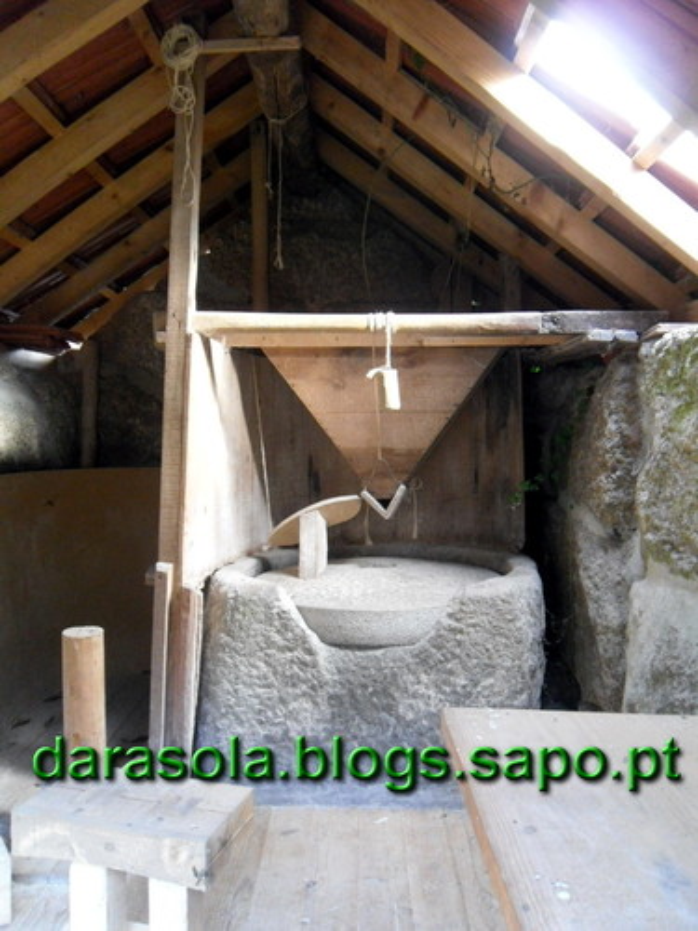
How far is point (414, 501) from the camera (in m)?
3.672
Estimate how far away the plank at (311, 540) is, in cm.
372.4
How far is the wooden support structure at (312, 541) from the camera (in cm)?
372.4
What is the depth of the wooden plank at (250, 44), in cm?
286.3
